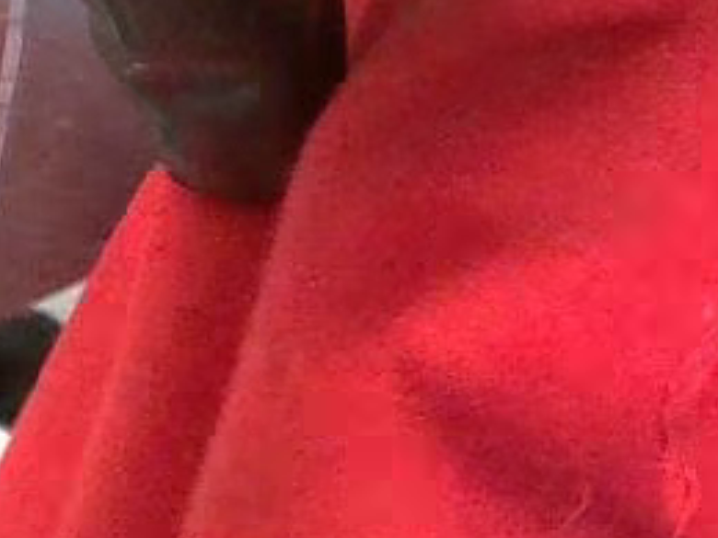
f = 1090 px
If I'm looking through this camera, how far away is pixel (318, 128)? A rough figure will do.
Its depth is about 0.08 m.
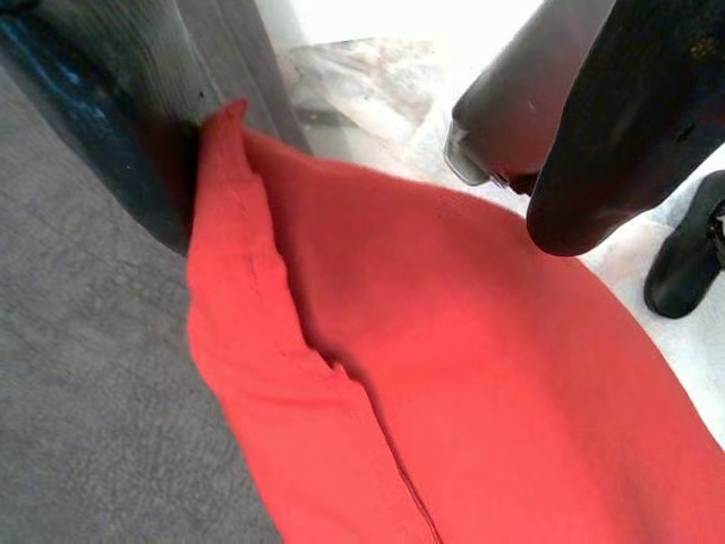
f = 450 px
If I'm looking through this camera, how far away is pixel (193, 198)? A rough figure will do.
Its depth is about 0.07 m.
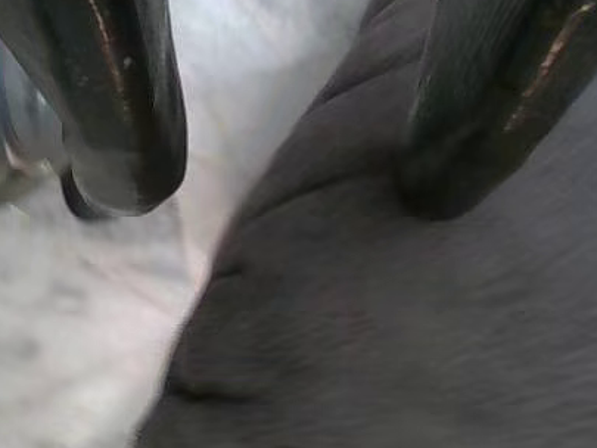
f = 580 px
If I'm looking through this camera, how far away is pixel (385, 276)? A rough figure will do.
Its depth is about 0.10 m.
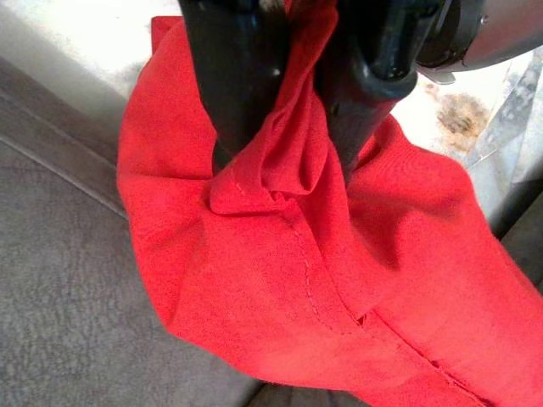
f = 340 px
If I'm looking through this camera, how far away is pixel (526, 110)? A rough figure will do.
Its depth is about 0.85 m.
